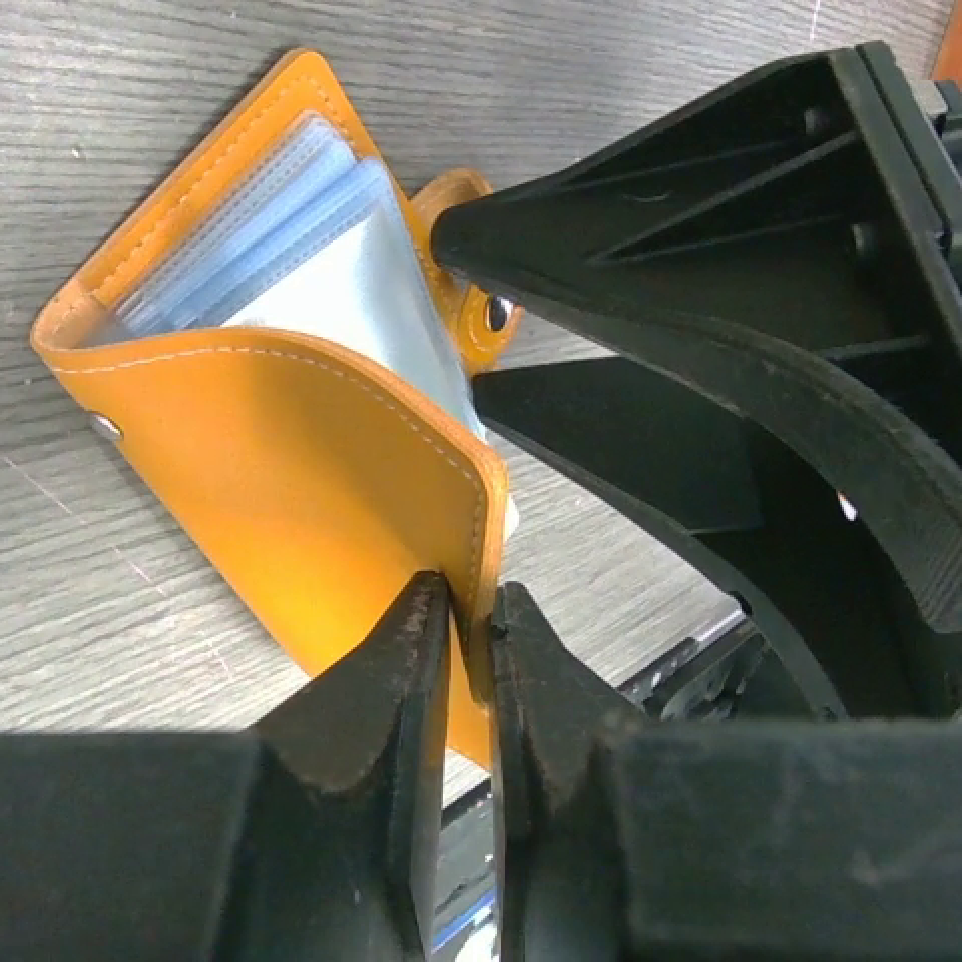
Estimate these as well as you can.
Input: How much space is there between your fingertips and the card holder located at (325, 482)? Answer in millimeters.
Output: It's 31 mm.
